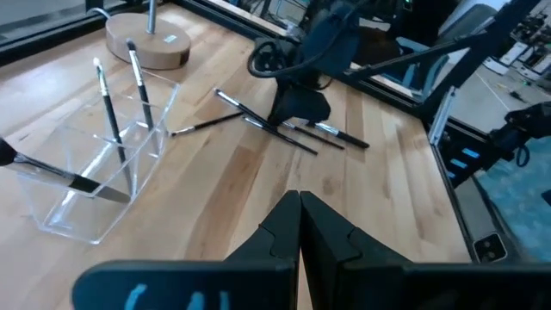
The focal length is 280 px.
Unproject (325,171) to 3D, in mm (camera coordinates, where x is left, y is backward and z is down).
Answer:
(-79, -460, 23)

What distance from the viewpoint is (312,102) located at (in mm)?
426

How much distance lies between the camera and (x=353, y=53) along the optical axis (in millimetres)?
341

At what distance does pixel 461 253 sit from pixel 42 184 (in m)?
0.570

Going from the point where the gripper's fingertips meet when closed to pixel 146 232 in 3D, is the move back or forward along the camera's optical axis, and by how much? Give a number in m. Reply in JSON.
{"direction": "forward", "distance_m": 0.181}

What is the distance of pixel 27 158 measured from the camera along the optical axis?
7.61 inches

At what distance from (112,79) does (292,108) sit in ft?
0.933

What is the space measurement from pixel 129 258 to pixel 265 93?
1.287ft

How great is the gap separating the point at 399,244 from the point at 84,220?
15.71 inches

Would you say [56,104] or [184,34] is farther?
[184,34]

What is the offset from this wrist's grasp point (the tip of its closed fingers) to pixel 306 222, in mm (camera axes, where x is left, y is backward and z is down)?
(1, 23, 1)

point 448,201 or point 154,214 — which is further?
point 448,201

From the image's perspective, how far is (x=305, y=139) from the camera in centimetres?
50.1

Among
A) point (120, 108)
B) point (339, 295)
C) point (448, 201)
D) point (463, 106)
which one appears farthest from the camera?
point (463, 106)

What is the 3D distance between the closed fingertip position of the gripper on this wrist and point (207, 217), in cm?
24.2

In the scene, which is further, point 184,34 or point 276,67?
point 184,34

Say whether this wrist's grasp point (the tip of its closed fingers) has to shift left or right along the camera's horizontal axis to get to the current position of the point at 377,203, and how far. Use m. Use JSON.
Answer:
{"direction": "right", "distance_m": 0.152}

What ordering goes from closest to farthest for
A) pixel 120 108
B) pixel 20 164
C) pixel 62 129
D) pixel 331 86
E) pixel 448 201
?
pixel 20 164
pixel 62 129
pixel 120 108
pixel 448 201
pixel 331 86

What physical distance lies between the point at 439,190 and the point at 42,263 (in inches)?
23.77

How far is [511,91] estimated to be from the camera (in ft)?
14.687

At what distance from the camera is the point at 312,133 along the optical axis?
0.518m

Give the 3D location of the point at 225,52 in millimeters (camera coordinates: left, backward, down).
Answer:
(118, -624, -237)

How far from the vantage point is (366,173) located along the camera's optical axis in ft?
1.633

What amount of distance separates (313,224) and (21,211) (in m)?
0.312

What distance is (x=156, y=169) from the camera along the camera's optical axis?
0.348m

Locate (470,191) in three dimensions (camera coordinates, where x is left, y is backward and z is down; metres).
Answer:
(-1.613, -2.311, 0.283)

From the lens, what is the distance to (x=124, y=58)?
46.7cm
